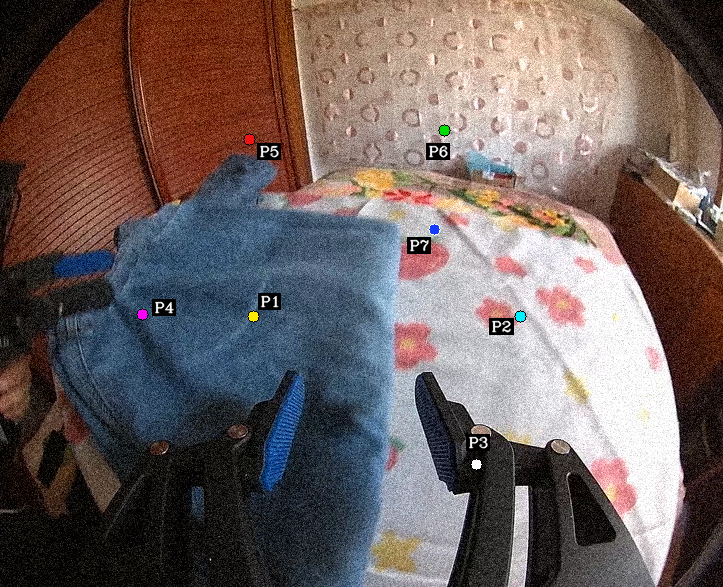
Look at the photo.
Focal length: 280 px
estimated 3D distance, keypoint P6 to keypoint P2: 185.6 cm
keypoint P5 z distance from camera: 92.9 cm
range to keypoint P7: 31.8 cm
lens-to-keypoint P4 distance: 17.0 cm
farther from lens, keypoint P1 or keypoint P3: keypoint P1
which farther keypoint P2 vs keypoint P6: keypoint P6
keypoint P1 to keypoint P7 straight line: 23.4 cm
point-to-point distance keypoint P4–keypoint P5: 106.5 cm
